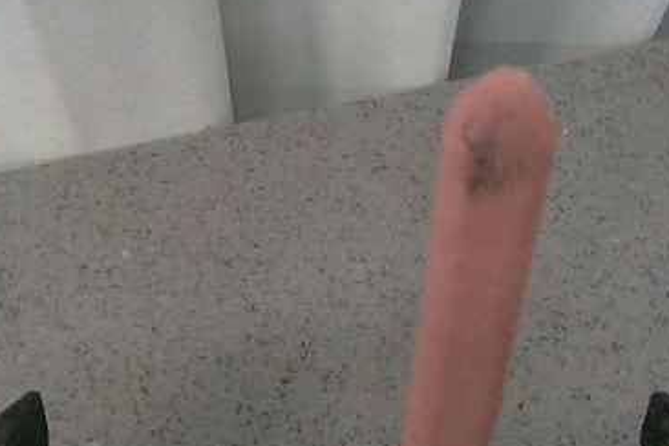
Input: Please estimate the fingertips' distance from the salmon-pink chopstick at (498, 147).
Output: Approx. 2.3 in.
